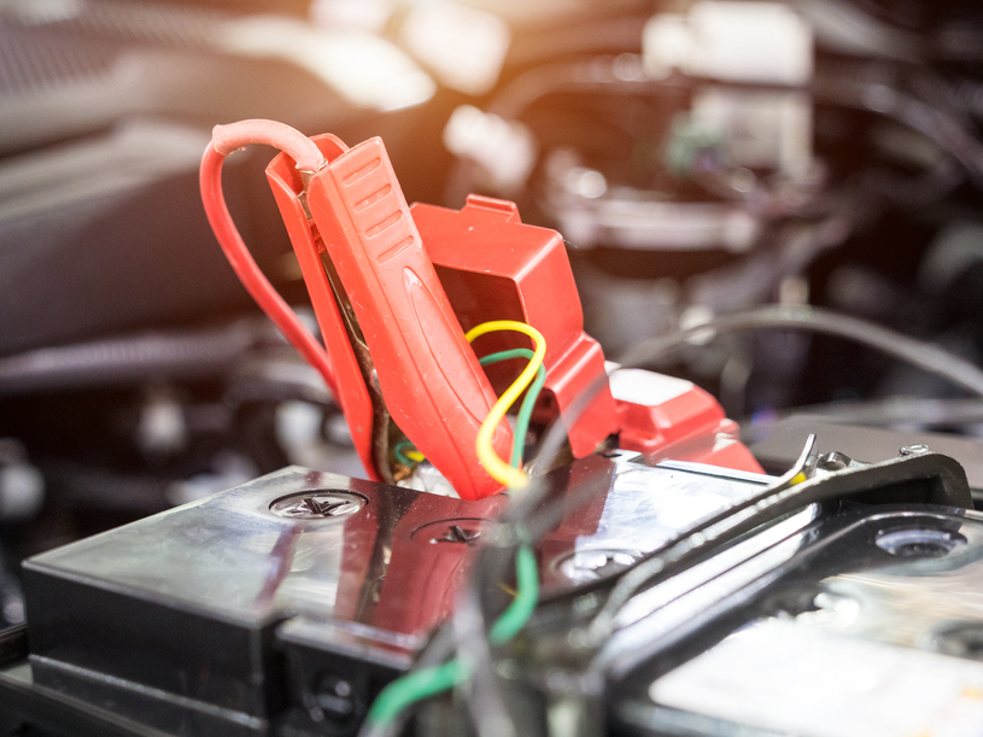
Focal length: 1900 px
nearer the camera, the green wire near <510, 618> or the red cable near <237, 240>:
The green wire.
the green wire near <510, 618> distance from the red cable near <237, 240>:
16.7cm.
